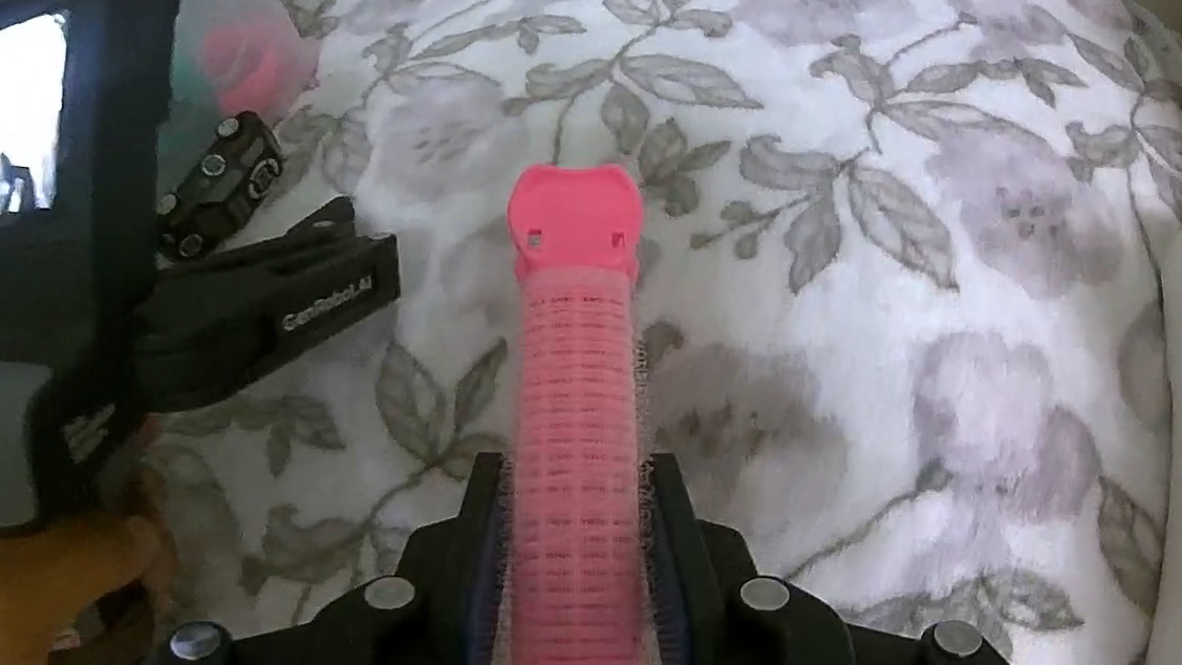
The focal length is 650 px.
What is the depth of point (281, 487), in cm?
18.4
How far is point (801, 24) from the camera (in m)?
0.23
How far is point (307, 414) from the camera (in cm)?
19.5
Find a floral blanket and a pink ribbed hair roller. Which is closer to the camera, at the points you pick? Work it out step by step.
Floral blanket: pixel (924, 235), depth ≈ 17.2 cm
Pink ribbed hair roller: pixel (575, 466), depth ≈ 10.3 cm
Depths: 10.3 < 17.2
Closer: pink ribbed hair roller
